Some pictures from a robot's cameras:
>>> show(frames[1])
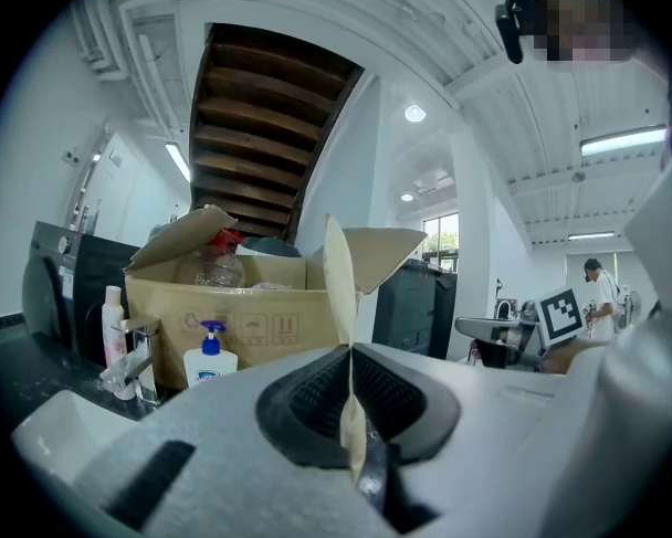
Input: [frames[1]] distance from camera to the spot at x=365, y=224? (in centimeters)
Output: 72.0 centimetres
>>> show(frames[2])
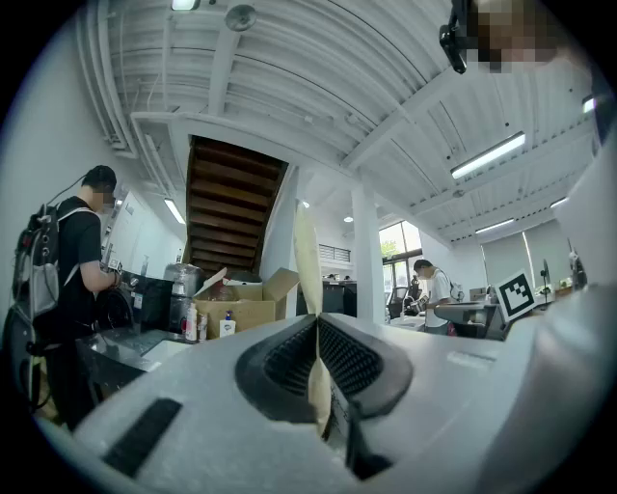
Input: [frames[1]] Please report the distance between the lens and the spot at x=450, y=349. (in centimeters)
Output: 99.8 centimetres
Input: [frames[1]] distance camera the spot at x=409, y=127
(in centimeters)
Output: 330.5 centimetres
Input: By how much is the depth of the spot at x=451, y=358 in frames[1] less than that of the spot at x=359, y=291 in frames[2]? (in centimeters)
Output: 62.1 centimetres
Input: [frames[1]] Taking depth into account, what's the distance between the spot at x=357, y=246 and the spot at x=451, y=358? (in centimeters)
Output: 111.5 centimetres
